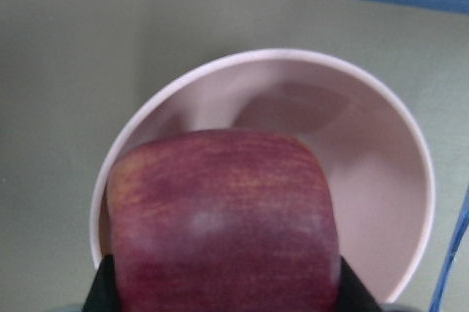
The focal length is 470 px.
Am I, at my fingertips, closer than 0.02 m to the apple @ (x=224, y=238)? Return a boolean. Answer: false
